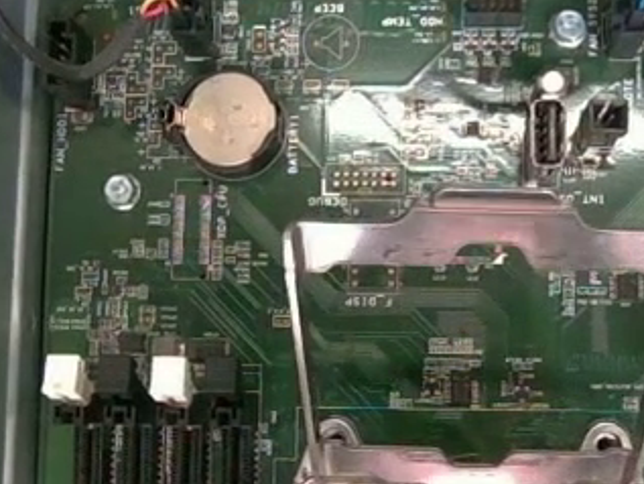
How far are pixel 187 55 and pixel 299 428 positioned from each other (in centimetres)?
8.3

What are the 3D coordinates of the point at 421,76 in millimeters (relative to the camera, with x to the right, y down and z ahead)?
(22, -35, 176)

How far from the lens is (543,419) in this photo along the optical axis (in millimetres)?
158

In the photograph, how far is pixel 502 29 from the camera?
175 mm

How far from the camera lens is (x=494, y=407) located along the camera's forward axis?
16.0 cm

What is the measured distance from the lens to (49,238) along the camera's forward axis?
0.180 m

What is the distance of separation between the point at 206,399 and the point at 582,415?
0.246ft

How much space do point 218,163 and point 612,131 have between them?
0.080m

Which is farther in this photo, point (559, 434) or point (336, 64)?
point (336, 64)

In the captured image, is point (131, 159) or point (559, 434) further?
point (131, 159)

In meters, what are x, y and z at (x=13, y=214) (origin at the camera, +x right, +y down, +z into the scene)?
(-0.062, -0.005, 0.173)

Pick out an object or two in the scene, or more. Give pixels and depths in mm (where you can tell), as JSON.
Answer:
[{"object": "coin battery", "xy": [230, 118], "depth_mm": 174}, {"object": "cpu cover", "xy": [624, 238]}]

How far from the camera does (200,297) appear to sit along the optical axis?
17.3cm

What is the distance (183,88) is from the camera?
178mm

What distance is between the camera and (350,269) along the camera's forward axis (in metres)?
0.169

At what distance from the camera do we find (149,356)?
17.2 centimetres

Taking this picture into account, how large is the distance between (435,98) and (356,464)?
0.078 m
